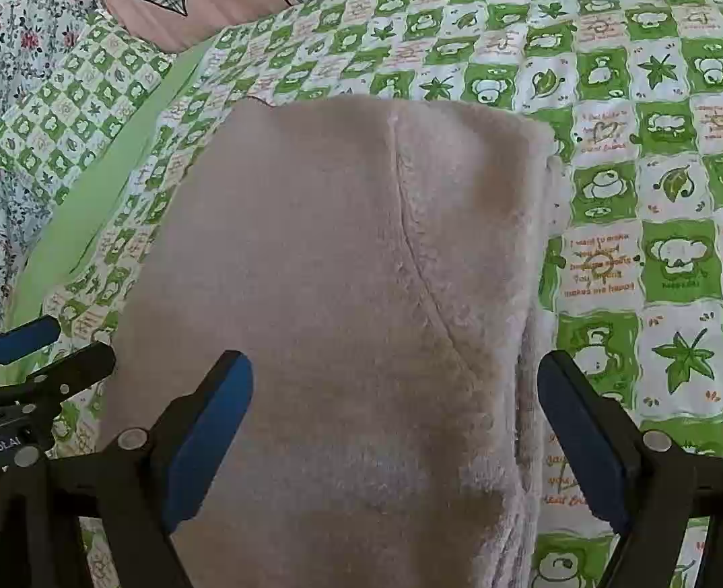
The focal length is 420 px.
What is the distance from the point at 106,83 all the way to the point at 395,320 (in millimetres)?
697

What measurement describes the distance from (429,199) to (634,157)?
125mm

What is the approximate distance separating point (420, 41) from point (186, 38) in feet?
1.581

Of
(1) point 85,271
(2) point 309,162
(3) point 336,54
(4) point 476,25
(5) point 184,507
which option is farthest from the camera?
(1) point 85,271

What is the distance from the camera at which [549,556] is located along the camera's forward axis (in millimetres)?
118

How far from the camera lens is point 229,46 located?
489 mm

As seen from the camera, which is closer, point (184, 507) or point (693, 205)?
point (184, 507)

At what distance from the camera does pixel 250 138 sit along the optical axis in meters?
0.268

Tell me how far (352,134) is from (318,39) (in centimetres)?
24.9

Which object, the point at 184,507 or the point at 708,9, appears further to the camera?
the point at 708,9

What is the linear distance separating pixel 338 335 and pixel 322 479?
5.6 centimetres

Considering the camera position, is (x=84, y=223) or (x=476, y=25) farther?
(x=84, y=223)

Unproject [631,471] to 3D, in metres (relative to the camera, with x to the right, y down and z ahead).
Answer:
(0.051, 0.037, 0.063)

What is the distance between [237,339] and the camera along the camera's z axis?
178 mm

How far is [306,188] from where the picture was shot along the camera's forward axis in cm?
21.2

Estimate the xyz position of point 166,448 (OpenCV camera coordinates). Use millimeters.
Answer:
(-40, 33, 75)

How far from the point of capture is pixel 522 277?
0.484 feet

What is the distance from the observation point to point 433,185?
18.7 cm

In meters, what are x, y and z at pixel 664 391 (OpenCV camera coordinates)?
(0.115, 0.042, 0.127)

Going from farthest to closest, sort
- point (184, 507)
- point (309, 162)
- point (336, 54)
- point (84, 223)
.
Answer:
point (84, 223), point (336, 54), point (309, 162), point (184, 507)

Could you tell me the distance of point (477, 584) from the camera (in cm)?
9.9

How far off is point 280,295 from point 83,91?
0.656 metres

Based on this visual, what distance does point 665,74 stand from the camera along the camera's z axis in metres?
0.183
